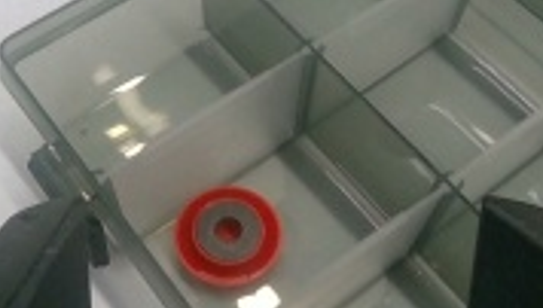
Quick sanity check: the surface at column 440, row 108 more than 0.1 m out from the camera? yes
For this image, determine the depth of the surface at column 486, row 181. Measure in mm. 179 mm
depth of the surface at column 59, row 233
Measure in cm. 8.6 cm
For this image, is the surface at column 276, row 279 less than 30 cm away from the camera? yes
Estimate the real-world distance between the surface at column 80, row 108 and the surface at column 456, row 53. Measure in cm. 12.0 cm
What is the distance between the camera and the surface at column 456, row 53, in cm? 22.1 cm
